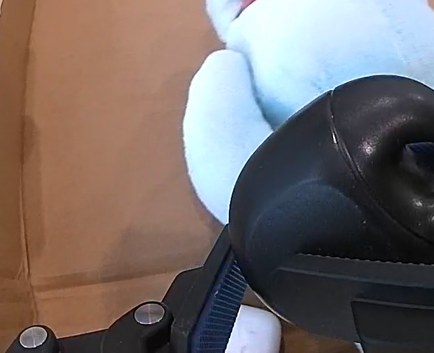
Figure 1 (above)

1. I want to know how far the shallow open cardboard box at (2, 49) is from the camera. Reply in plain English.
21.7 centimeters, roughly.
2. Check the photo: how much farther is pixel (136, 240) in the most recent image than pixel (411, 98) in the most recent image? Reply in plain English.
14.9 centimeters farther.
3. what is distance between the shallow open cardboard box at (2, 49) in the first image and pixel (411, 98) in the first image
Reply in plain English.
Roughly 22.9 centimeters in a straight line.
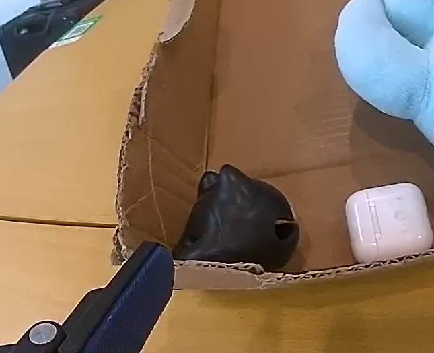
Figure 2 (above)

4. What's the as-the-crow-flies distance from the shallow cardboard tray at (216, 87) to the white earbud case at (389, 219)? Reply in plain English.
Estimated: 16.5 centimeters.
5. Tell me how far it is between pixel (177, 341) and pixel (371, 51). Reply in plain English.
I get 18.4 centimeters.
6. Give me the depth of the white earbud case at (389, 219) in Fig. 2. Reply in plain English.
The camera is 18.3 centimeters from the white earbud case at (389, 219) in Fig. 2.
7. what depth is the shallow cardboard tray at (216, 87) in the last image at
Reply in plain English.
Close to 29.9 centimeters.
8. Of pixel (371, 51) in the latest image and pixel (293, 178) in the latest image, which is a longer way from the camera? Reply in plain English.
The farther one is pixel (293, 178) in the latest image.
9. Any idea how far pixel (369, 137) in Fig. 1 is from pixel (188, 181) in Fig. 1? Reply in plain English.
About 16.7 centimeters.
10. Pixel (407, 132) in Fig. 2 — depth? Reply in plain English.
Close to 22.7 centimeters.
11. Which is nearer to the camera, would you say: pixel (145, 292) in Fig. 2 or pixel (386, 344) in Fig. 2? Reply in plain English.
Pixel (145, 292) in Fig. 2 sits closer.
